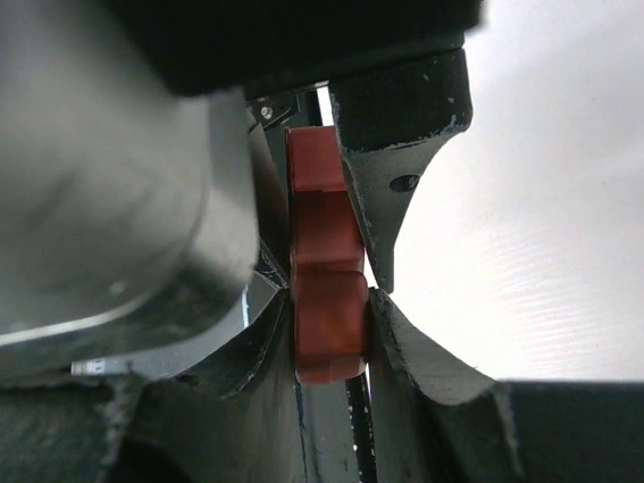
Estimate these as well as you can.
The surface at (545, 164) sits 31.4 cm from the camera.
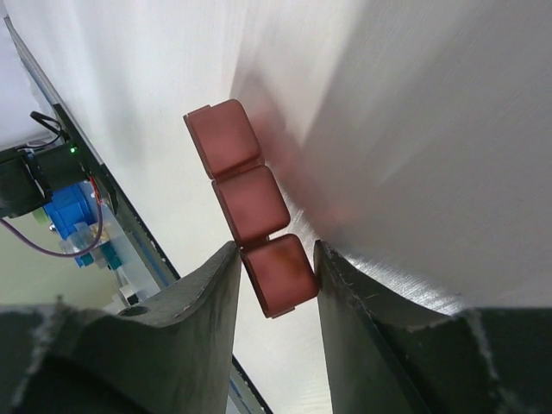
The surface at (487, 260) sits 9.4 cm from the camera.
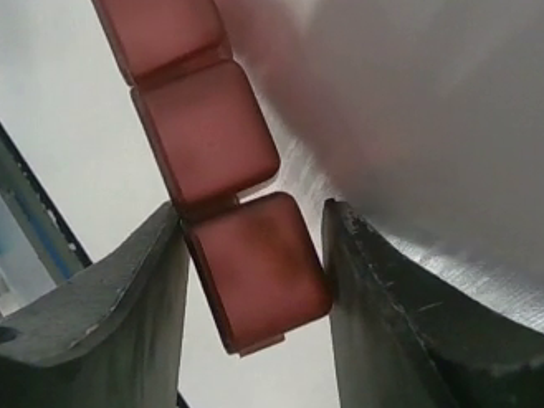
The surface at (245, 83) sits 12.7 cm from the camera.
